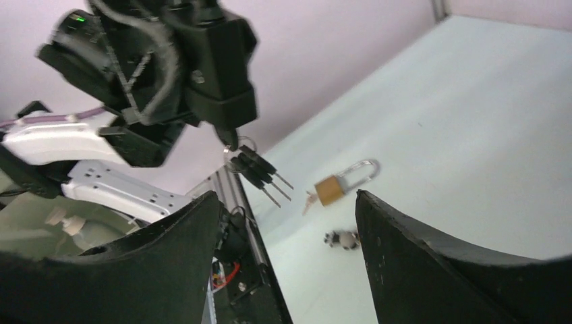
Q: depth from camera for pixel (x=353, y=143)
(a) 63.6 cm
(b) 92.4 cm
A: (a) 63.6 cm
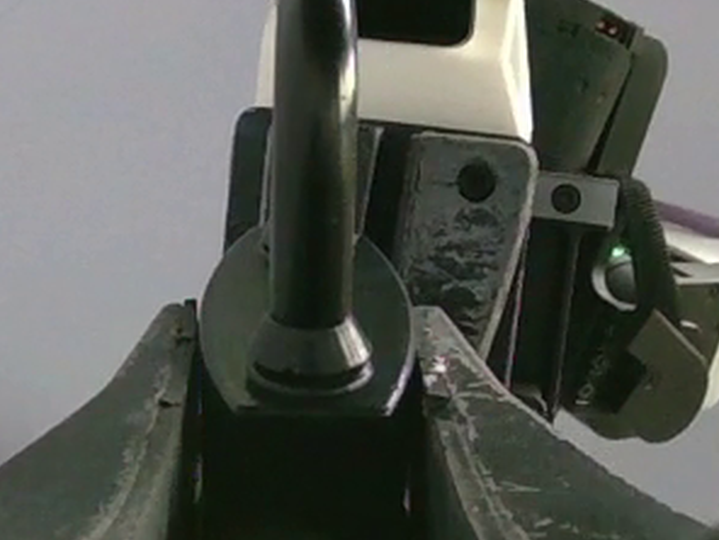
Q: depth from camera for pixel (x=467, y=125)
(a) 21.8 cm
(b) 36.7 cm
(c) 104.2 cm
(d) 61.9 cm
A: (a) 21.8 cm
